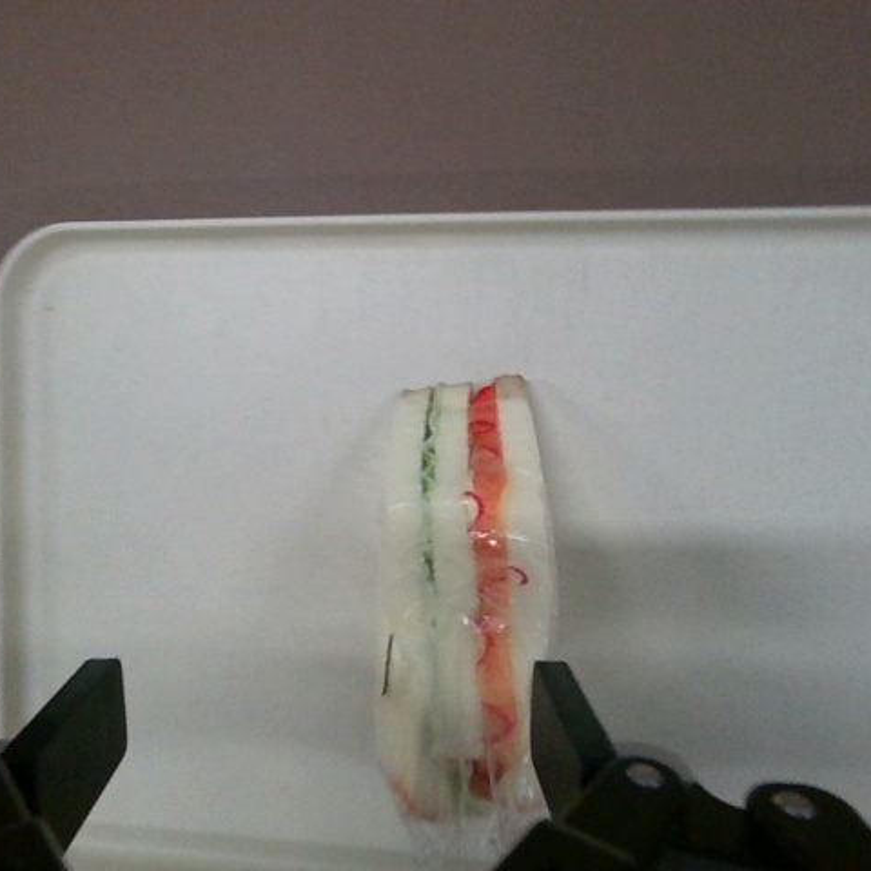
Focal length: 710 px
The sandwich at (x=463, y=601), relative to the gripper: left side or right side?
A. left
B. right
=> B
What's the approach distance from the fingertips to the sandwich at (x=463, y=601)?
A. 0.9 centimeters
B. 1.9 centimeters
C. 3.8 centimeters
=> C
